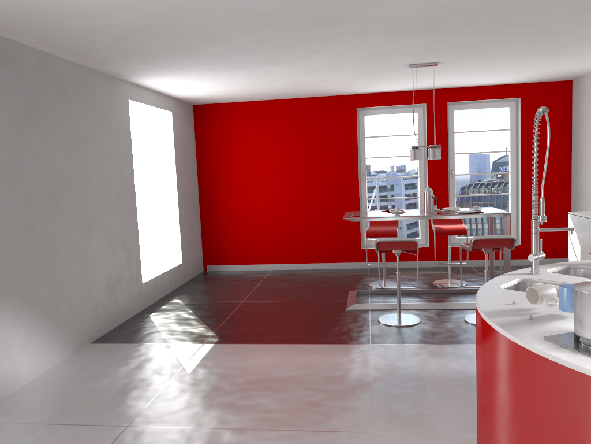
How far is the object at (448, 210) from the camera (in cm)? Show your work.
Endpoints: (440, 209), (458, 210)
Physical span ≈ 20.2 cm
Span in pixels = √((458 − 440)² + (210 − 209)²) = 18 px
Focal length ≈ 510 px
Distance = focal length × physical span ÷ span in pixels = 510 × 20.2 ÷ 18 = 572.3 cm
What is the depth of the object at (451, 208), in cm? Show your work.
Endpoints: (440, 208), (460, 208)
Physical span ≈ 23.5 cm
Span in pixels = 460 − 440 = 20 px
Distance = focal length × physical span ÷ span in pixels = 510 × 23.5 ÷ 20 = 599.2 cm
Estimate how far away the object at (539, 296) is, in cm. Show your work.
Endpoints: (525, 294), (557, 294)
Physical span ≈ 13.6 cm
Span in pixels = 557 − 525 = 32 px
Distance = focal length × physical span ÷ span in pixels = 510 × 13.6 ÷ 32 = 216.8 cm
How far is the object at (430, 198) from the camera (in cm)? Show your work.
Endpoints: (428, 186), (429, 213)
Physical span ≈ 30.7 cm
Span in pixels = √((429 − 428)² + (213 − 186)²) = 27 px
Distance = focal length × physical span ÷ span in pixels = 510 × 30.7 ÷ 27 = 579.9 cm
